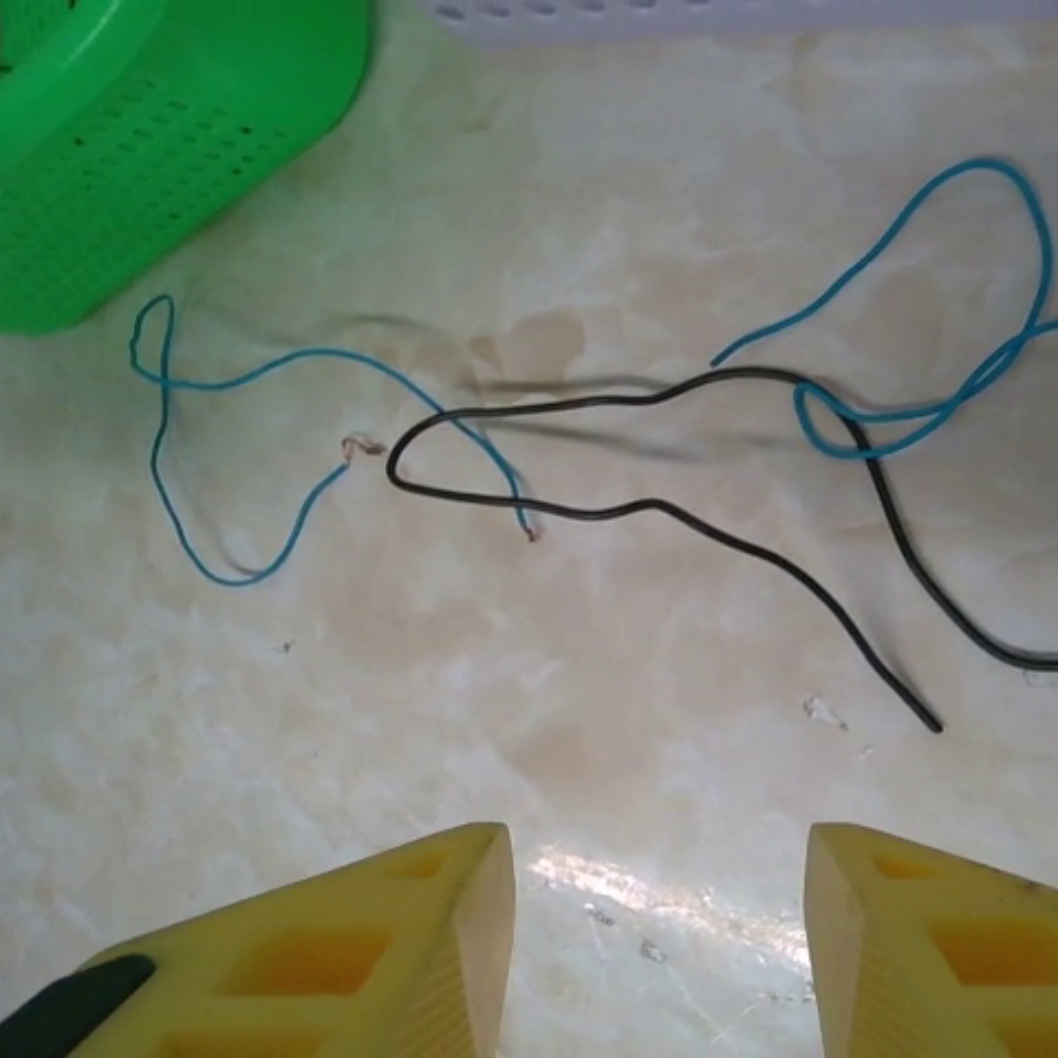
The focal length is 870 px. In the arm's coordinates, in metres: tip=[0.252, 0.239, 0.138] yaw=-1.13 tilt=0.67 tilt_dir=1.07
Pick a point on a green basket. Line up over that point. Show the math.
Green basket: pixel (122, 120)
Where the gripper would land: (881, 717)
Error right in the picture ≈ -0.178 m
Error up in the picture ≈ 0.156 m
Picture right, in the arm's axes = (cos(yaw), sin(yaw)) = (cos(-1.13), sin(-1.13)) = (0.427, -0.904)
Picture up, in the arm's axes = (-sin(yaw), cos(yaw)) = (0.904, 0.427)
Move = error right × picture right + error up × picture up = -0.178 × (0.427, -0.904) + 0.156 × (0.904, 0.427) = (0.065, 0.228) m
Goal = tip + move = (0.252, 0.239) + (0.065, 0.228) = (0.317, 0.467) m
Distance to move = √(0.065² + 0.228²) = 0.237 m
Lined up already (within 0.02 m)? 0.237 ≥ 0.02, so no
